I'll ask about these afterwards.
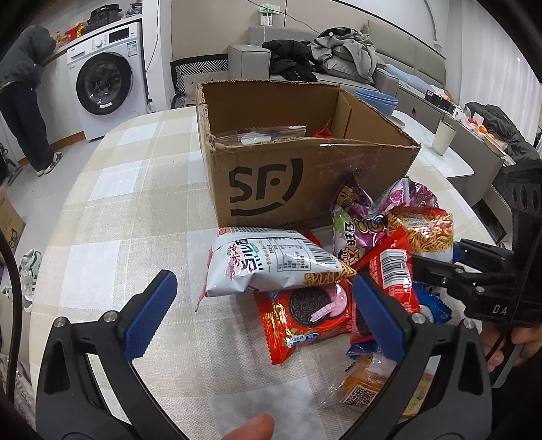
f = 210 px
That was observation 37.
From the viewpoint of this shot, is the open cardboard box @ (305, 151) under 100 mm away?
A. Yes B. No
B. No
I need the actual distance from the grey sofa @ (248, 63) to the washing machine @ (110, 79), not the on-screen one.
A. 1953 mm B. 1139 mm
B. 1139 mm
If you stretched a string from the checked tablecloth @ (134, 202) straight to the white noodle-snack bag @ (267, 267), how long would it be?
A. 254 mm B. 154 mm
A. 254 mm
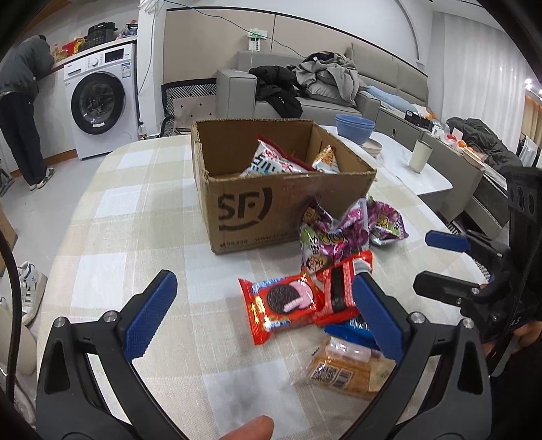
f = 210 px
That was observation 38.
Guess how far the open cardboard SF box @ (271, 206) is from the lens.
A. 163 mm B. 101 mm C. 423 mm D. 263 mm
D. 263 mm
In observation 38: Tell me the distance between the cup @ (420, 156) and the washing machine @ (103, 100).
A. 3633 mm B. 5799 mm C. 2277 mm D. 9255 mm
C. 2277 mm
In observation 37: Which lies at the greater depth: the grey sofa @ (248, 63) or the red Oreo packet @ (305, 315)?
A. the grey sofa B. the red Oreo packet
A. the grey sofa
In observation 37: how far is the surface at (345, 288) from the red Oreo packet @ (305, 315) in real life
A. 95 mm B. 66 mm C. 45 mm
C. 45 mm
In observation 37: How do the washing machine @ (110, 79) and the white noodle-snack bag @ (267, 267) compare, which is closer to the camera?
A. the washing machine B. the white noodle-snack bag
B. the white noodle-snack bag
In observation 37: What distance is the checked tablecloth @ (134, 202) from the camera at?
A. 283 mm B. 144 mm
A. 283 mm
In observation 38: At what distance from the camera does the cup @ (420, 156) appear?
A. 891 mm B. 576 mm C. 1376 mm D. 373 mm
A. 891 mm
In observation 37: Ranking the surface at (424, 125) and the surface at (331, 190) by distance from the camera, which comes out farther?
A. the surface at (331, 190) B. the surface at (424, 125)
B. the surface at (424, 125)
